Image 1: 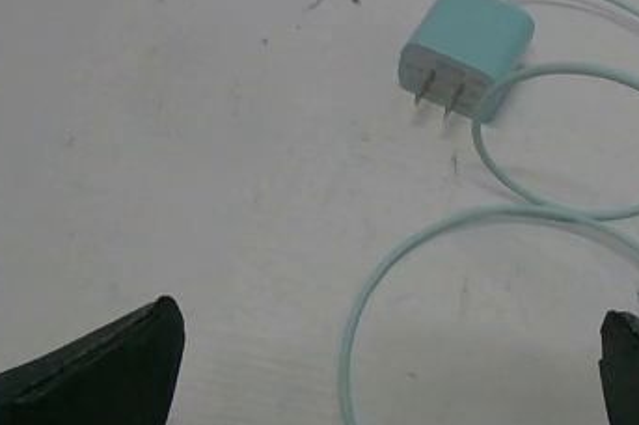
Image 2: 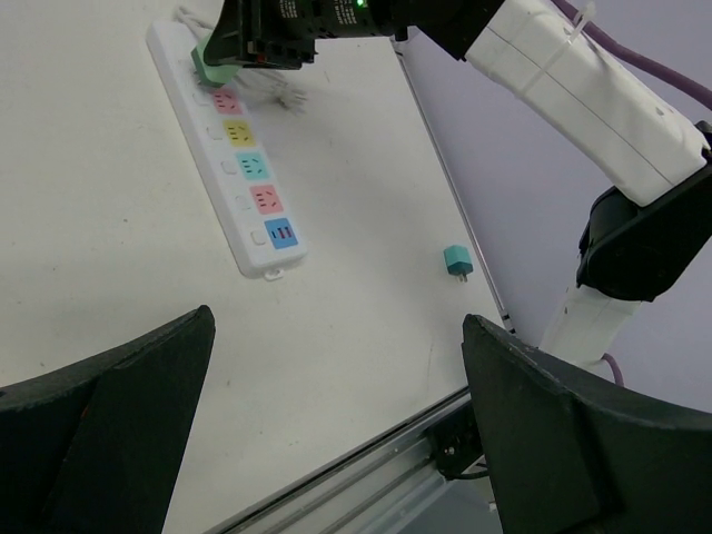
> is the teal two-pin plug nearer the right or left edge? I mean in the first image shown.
right
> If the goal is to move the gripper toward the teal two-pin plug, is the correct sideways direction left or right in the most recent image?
left
